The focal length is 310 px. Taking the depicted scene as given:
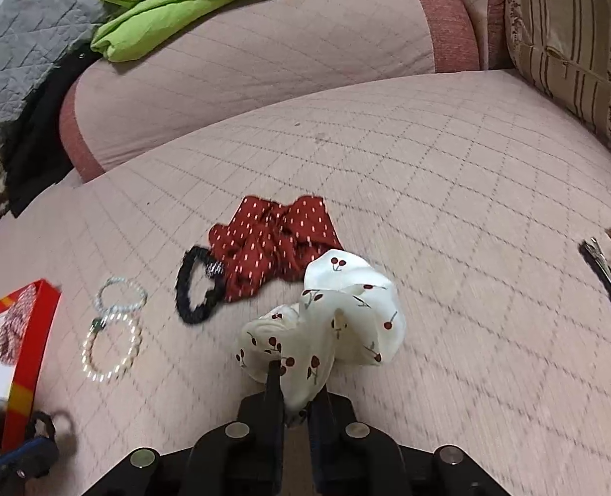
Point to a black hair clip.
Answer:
[606,275]

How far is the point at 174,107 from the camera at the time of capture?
43.4 cm

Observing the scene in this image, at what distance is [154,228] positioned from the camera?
0.932 feet

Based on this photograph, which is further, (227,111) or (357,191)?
(227,111)

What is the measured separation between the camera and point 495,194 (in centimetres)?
20.6

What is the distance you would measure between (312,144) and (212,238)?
0.155 metres

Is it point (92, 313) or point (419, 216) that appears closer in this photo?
point (419, 216)

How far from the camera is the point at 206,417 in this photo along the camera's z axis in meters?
0.153

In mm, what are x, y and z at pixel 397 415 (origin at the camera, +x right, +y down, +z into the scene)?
(47, 82, 131)

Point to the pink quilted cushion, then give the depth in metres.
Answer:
(445, 186), 0.222 metres

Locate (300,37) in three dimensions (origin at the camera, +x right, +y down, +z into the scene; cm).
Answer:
(-0.2, -31.8, 37.8)

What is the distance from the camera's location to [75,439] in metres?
0.152

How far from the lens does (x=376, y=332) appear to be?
0.348 feet

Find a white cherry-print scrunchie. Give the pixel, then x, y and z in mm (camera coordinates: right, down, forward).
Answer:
(336, 325), at (11, 28, 109)

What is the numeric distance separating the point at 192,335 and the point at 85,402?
0.380 ft

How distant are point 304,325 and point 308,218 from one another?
9.7cm

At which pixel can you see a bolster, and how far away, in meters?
(256,77), 0.415 meters

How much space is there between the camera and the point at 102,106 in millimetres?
415

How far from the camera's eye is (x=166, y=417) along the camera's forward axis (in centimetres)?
15.7

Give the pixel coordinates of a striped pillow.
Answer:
(603, 56)

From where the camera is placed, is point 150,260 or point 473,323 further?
point 150,260

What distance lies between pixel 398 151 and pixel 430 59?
279mm
